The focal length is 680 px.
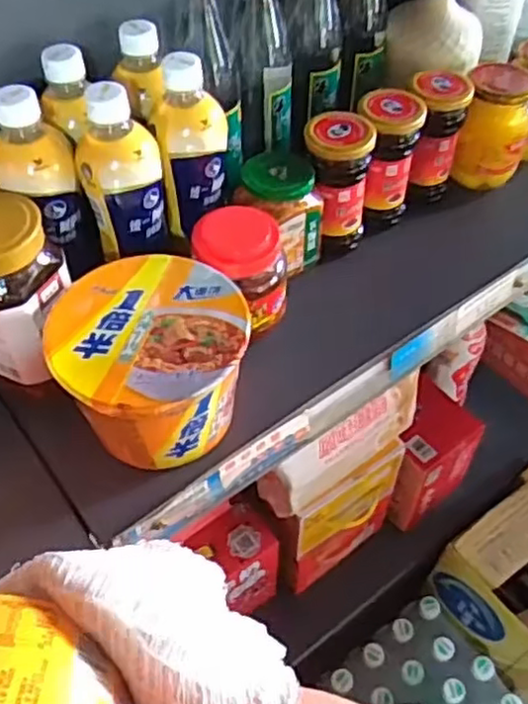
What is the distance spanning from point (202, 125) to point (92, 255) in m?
0.138

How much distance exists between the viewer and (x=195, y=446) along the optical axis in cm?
52.2

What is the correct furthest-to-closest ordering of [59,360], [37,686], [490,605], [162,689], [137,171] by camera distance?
[490,605] → [137,171] → [59,360] → [162,689] → [37,686]

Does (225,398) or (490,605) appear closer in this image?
(225,398)

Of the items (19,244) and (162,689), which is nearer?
(162,689)

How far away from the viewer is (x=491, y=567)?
3.275 ft

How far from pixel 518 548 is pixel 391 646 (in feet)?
0.791

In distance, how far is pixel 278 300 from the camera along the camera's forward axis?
1.896ft

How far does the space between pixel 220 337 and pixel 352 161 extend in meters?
0.225

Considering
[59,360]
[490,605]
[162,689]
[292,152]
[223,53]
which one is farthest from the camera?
[490,605]

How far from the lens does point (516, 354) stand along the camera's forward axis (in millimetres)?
1156

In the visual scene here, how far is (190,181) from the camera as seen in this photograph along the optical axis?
1.836 feet

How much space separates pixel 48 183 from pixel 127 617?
0.362 metres

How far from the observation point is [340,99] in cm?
67.8

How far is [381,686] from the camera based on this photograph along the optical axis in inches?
39.47

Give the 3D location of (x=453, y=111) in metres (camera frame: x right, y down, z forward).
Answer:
(0.175, -0.223, 0.631)

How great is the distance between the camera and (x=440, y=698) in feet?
3.199

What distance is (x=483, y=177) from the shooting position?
0.709 m

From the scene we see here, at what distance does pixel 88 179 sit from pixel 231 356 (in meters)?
0.174

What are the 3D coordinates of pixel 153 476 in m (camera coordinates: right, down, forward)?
(-0.084, 0.095, 0.526)

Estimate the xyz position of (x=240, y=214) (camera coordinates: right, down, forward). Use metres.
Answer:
(-0.018, -0.108, 0.538)

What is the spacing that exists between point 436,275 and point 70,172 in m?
0.487

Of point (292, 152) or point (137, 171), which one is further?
point (292, 152)
